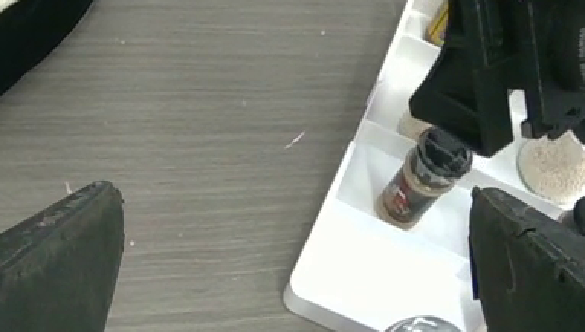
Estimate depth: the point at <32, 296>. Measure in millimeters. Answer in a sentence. It's 104mm away.
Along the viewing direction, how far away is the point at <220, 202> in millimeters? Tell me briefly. Roughly 528mm from the viewpoint.
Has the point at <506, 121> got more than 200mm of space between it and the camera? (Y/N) Y
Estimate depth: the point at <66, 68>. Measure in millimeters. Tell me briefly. About 560mm from the camera.
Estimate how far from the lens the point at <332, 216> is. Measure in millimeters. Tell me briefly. Somewhere near 533mm.
